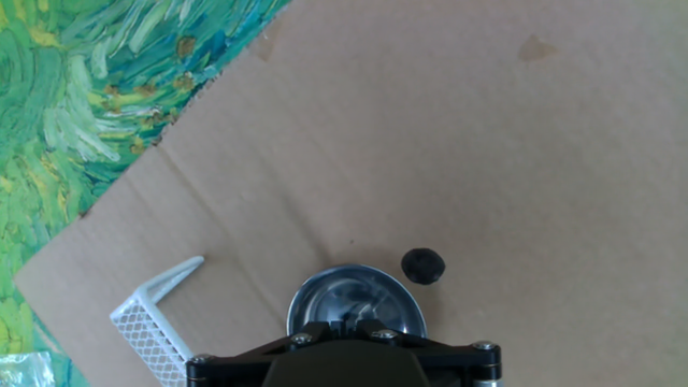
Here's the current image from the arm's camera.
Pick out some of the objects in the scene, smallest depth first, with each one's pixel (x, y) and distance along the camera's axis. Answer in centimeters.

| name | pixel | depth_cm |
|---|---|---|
| white mesh plastic basket | [139, 318] | 23.8 |
| black round object | [421, 266] | 26.5 |
| metal bowl | [348, 294] | 26.8 |

